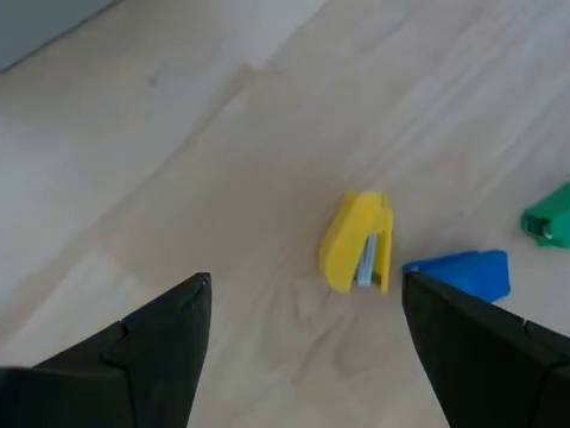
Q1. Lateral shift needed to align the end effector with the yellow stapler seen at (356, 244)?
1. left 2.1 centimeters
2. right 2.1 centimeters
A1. 2

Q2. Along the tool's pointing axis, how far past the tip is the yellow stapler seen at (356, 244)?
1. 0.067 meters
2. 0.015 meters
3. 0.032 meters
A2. 3

